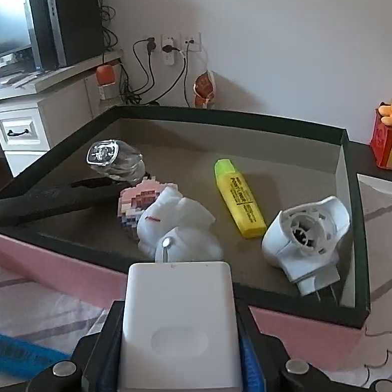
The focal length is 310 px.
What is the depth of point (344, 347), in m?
0.137
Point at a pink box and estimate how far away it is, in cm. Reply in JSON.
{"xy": [308, 334], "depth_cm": 14.0}
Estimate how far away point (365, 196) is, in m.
0.275
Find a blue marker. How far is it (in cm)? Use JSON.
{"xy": [9, 351], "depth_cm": 16.5}
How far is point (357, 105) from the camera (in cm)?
96.8
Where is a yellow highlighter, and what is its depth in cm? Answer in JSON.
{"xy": [238, 198], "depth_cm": 25.9}
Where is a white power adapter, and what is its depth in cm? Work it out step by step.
Pixel: (179, 331)
Opposite edges: (122, 333), (237, 332)
Size in pixels = √((237 - 122)² + (333 - 332)²) = 115 px
Real size ≈ 3.6 cm
Depth = focal length · real size / size in pixels = 310 · 3.6 / 115 = 9.7 cm
